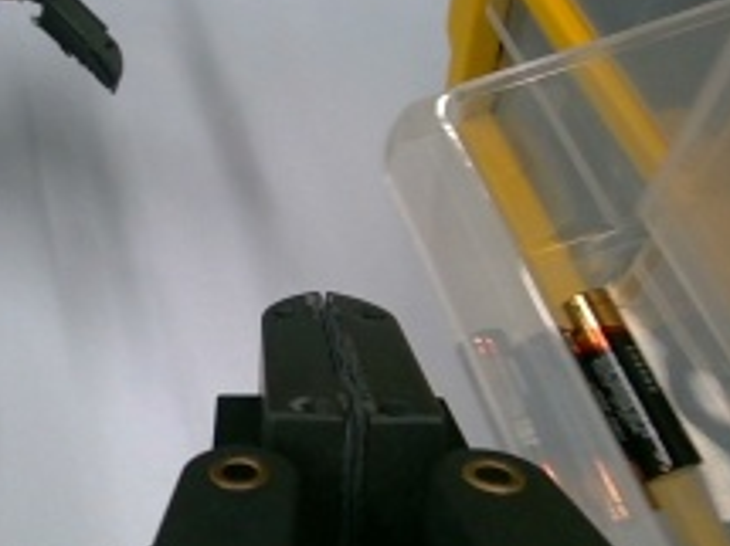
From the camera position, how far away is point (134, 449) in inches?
12.25

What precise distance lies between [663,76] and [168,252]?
0.804ft

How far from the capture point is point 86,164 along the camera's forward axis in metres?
0.384

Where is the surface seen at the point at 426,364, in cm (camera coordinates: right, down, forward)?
(2.6, 4.1, 33.2)

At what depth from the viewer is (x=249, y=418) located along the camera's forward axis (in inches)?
3.65

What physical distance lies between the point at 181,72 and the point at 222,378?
18.9 cm

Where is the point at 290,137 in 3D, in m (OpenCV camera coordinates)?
(-0.041, -0.072, 0.394)

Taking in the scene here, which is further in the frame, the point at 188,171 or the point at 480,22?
the point at 188,171

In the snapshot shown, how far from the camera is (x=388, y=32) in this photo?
430 mm

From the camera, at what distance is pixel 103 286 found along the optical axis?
349 mm

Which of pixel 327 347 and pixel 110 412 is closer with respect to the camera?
pixel 327 347

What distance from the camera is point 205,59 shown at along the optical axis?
420 millimetres

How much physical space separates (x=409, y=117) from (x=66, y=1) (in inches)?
7.08

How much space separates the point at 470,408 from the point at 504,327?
0.184 m

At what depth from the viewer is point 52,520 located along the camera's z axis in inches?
11.61

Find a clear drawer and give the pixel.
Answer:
(616, 283)

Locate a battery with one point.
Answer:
[629,384]

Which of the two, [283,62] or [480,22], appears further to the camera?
[283,62]

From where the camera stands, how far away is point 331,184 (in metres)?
0.379
